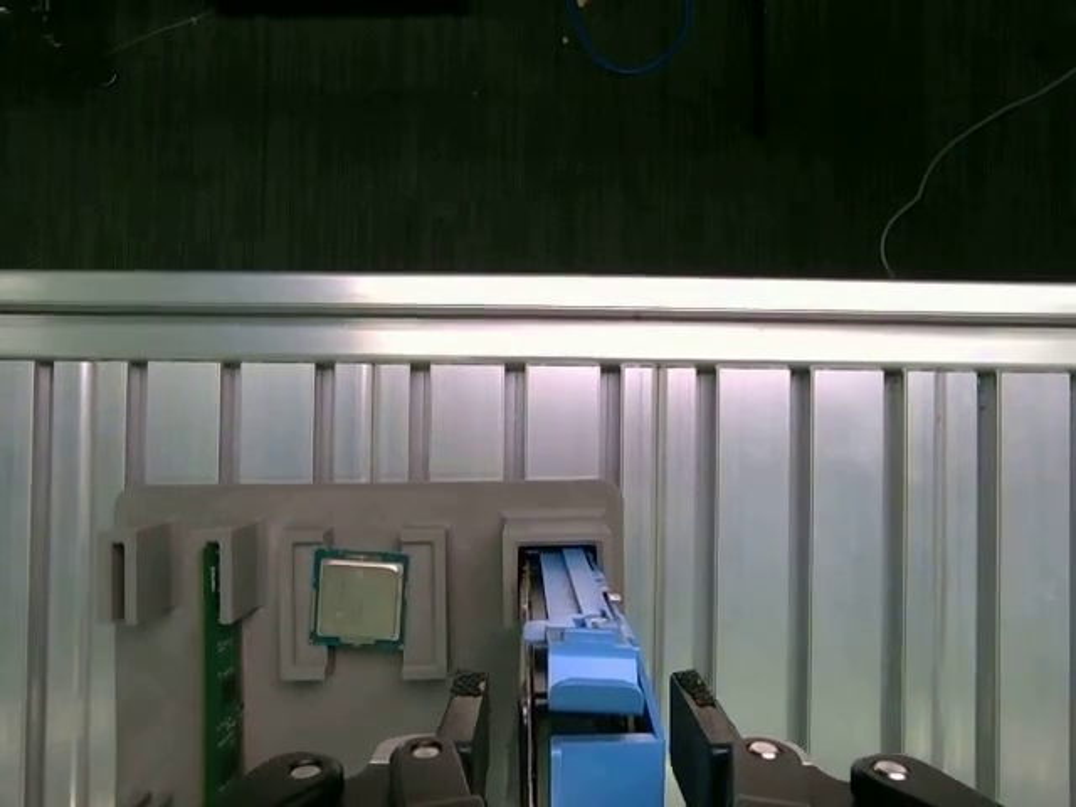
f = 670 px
For a two-finger grasp, how wide is the processor at <357, 599>, in millimeters? 37 mm.
Given the hard drive at <584, 664> and the processor at <357, 599>, return the one farther from the camera. The processor.
What's the length of the vector from the hard drive at <584, 664> to the processor at <357, 599>, in millimeters? 161 mm.
